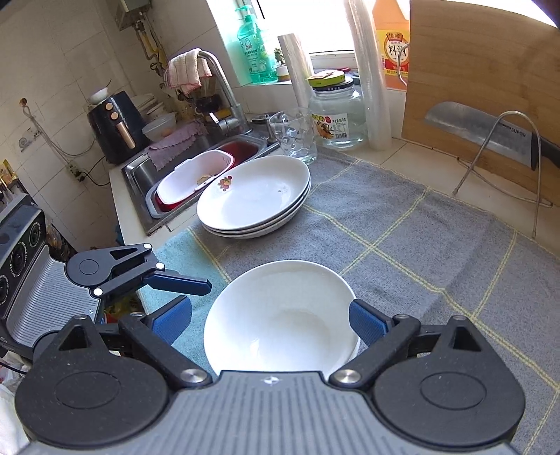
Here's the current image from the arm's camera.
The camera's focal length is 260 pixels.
1. What distance is there between pixel (231, 221) and pixel (432, 307) in metres?
It comes to 0.300 m.
2. What distance is pixel (231, 221) from the camera at in metres?
I'd say 0.394 m.
3. Between pixel (117, 298) and pixel (464, 185), how far is it in metres?
roughly 0.462 m
4. How far back from the lens is pixel (390, 293) in metres?
0.250 m, roughly.
5. Tell me how far into the scene pixel (464, 185) sits, measured from the camera. Measure in metres.
Its depth is about 0.316 m.
